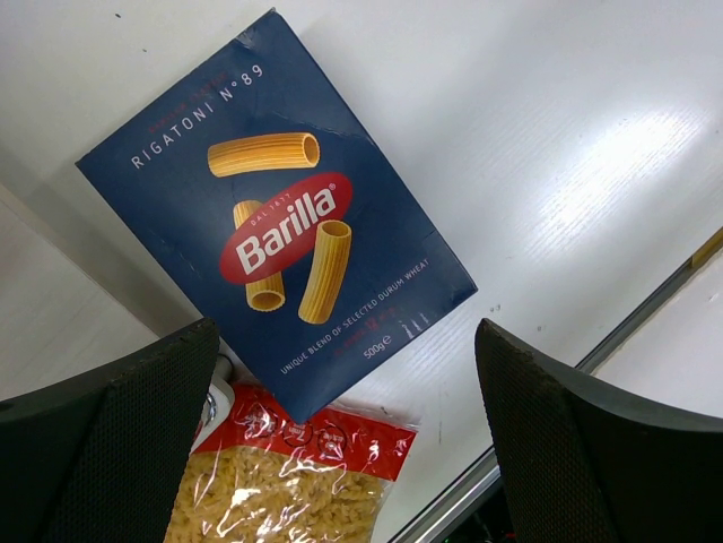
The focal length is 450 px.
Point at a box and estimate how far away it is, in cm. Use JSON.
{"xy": [246, 178], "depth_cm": 24.3}
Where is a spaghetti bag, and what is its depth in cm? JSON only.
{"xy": [269, 477], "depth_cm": 31.5}
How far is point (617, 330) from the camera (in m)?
0.355
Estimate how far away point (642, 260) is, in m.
0.348
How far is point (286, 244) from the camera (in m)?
0.249
